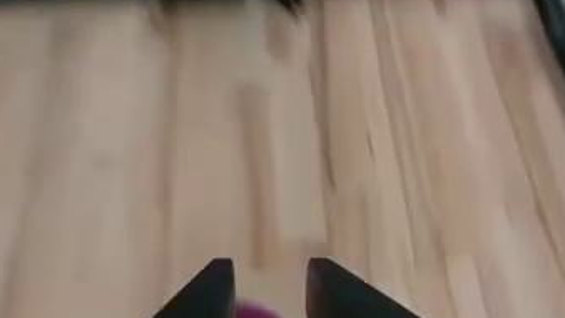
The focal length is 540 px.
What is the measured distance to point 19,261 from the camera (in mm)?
434

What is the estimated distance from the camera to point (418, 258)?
469 millimetres

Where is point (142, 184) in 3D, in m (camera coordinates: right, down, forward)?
(-0.127, 0.024, 0.482)

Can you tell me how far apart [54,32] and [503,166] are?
1.578 feet

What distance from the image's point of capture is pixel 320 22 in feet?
1.986

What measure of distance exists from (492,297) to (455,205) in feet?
0.280

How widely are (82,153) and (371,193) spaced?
27.1 centimetres

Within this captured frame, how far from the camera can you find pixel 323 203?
0.487 meters

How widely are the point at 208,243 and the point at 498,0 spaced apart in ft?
1.430

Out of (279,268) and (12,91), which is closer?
(279,268)

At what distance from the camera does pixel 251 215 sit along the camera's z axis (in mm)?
474

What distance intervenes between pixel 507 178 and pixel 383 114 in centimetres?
12.7

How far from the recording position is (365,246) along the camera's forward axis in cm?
47.0

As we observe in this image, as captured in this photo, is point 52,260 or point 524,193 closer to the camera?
point 52,260

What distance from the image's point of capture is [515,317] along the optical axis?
0.453 m

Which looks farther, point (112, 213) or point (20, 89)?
point (20, 89)

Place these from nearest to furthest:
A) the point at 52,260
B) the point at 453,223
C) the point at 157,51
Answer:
the point at 52,260 → the point at 453,223 → the point at 157,51

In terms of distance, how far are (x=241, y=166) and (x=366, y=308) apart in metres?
0.421

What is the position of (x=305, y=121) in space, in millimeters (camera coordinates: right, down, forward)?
(20, -36, 533)

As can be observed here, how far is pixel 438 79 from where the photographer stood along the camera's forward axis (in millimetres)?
574

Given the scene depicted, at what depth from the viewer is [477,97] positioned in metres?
0.566

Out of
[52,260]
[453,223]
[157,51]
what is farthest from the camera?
[157,51]

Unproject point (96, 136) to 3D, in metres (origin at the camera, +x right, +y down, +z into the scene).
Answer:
(-0.180, -0.022, 0.508)
